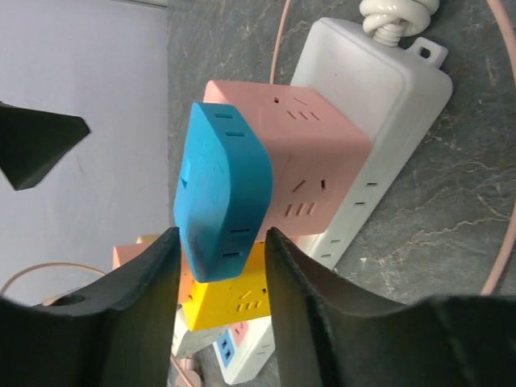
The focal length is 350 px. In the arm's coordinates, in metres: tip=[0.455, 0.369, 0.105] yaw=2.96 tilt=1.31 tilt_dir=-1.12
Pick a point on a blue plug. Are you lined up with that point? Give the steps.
Blue plug: at (224, 189)
Going straight down, the gripper lands at: (380, 226)
Offset right in the image ≈ 0.032 m, ignoring height (the point only appears left of the landing spot because of the viewpoint)
Offset up in the image ≈ 0.018 m
Image right, in the arm's axes = (cos(yaw), sin(yaw)) = (cos(2.96), sin(2.96)) = (-0.984, 0.181)
Image up, in the arm's axes = (-sin(yaw), cos(yaw)) = (-0.181, -0.984)
Move = offset right · image right + offset up · image up = 0.032 · (-0.984, 0.181) + 0.018 · (-0.181, -0.984) = (-0.035, -0.012) m
New position = tip + move = (0.455, 0.369) + (-0.035, -0.012) = (0.420, 0.357) m
Length of the move = √((-0.035)² + (-0.012)²) = 0.037 m
Lined up (within 0.02 m)? 0.037 ≥ 0.02, so no
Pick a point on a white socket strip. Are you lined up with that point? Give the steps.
White socket strip: at (383, 82)
Going straight down, the gripper lands at: (380, 226)
Offset right in the image ≈ 0.030 m
Offset up in the image ≈ 0.064 m
Image right, in the arm's axes = (cos(yaw), sin(yaw)) = (cos(2.96), sin(2.96)) = (-0.984, 0.181)
Image up, in the arm's axes = (-sin(yaw), cos(yaw)) = (-0.181, -0.984)
Move = offset right · image right + offset up · image up = 0.030 · (-0.984, 0.181) + 0.064 · (-0.181, -0.984) = (-0.041, -0.058) m
New position = tip + move = (0.455, 0.369) + (-0.041, -0.058) = (0.414, 0.311) m
Length of the move = √((-0.041)² + (-0.058)²) = 0.071 m
Lined up (within 0.02 m)? 0.071 ≥ 0.02, so no
